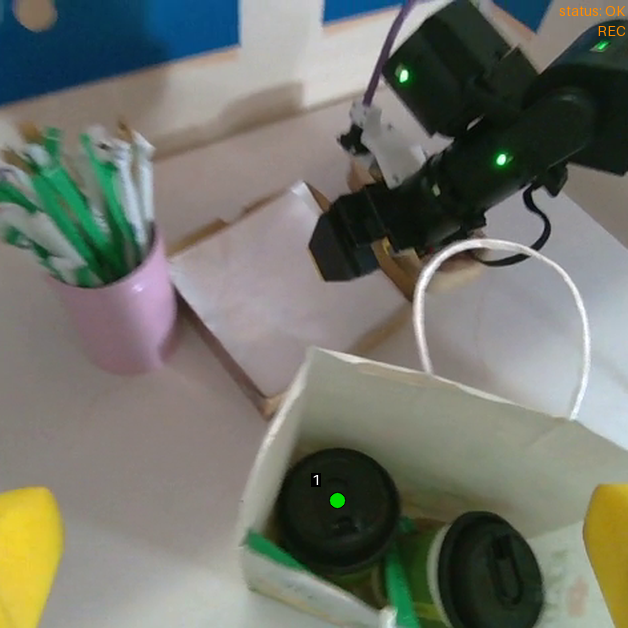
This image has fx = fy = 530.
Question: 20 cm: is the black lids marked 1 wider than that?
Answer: no

